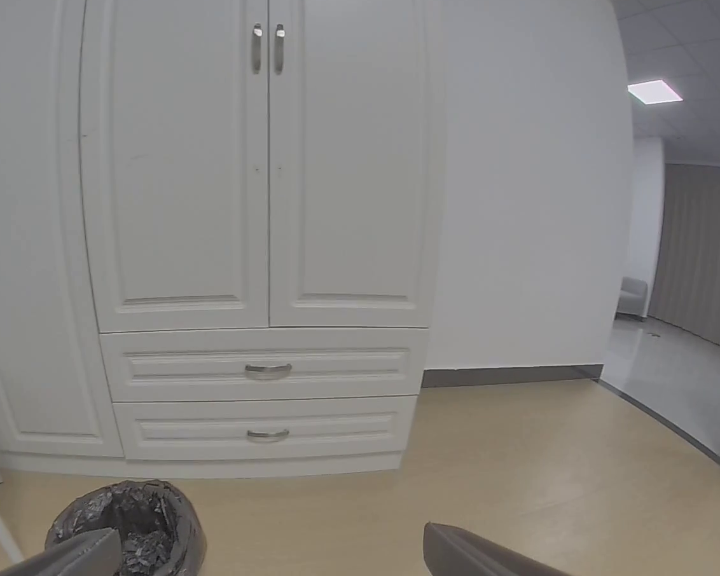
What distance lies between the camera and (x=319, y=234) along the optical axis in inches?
28.15

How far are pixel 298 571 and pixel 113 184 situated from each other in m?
0.908

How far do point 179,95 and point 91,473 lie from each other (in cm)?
99.8

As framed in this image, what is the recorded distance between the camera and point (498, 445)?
1.105 meters

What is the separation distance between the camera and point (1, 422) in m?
0.498

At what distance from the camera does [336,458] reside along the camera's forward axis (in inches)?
32.70

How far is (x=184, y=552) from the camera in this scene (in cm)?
30.7

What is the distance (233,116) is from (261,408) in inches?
25.92

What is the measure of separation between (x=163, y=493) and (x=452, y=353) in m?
1.357

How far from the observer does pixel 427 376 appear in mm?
1517

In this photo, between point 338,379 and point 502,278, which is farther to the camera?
point 502,278

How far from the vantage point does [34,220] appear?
500mm

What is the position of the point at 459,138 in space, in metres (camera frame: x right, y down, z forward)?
(0.413, -0.602, 1.343)

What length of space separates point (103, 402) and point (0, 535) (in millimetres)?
401

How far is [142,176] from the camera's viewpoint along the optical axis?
1.892 feet

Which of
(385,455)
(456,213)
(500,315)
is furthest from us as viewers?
(500,315)

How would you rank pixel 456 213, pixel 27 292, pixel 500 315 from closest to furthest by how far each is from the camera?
1. pixel 27 292
2. pixel 456 213
3. pixel 500 315

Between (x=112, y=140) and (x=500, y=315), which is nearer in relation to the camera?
(x=112, y=140)

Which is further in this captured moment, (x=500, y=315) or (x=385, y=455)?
(x=500, y=315)

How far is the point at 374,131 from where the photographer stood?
0.715 metres

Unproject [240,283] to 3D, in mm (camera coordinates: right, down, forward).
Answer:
(-250, -16, 678)

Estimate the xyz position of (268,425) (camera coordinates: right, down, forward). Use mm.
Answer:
(-220, 338, 748)

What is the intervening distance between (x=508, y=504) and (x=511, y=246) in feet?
3.522
